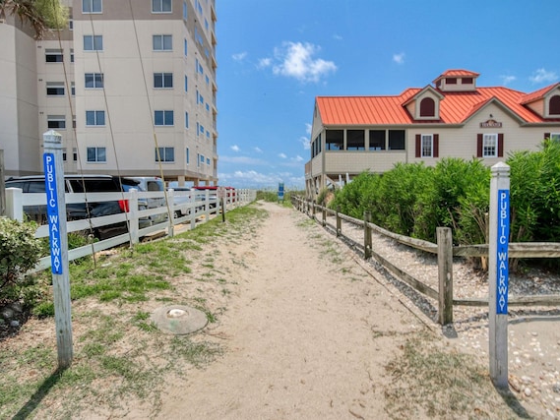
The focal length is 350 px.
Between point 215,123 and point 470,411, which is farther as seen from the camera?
point 215,123

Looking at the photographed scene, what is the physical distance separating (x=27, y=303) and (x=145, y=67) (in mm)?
29433

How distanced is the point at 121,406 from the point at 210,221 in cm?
1185

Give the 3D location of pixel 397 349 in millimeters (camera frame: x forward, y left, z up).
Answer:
(3810, -1287, -1533)

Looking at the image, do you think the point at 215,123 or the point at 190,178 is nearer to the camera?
the point at 190,178

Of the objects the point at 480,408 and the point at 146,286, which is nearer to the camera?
the point at 480,408

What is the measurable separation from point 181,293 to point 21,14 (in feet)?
50.9

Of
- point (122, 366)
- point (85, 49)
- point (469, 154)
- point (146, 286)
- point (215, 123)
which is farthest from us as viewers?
point (215, 123)

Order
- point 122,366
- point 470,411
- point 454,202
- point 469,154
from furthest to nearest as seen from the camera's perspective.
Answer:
1. point 469,154
2. point 454,202
3. point 122,366
4. point 470,411

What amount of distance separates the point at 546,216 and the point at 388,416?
4.12 meters

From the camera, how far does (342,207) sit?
606 inches

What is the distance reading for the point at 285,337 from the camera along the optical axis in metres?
4.28

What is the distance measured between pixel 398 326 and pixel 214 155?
1655 inches

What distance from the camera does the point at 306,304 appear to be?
553 cm

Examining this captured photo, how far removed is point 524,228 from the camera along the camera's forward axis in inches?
203

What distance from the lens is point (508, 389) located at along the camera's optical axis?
116 inches

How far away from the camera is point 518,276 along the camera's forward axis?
5.18 meters

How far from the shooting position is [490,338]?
3.08 metres

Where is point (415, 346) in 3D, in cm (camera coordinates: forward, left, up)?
(380, -149, -150)

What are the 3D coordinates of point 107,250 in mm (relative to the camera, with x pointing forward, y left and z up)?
(7968, 3857, -905)

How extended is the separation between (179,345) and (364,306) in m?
2.80

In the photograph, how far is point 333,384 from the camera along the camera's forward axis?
323 centimetres

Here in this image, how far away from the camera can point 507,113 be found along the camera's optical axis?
22.2 metres
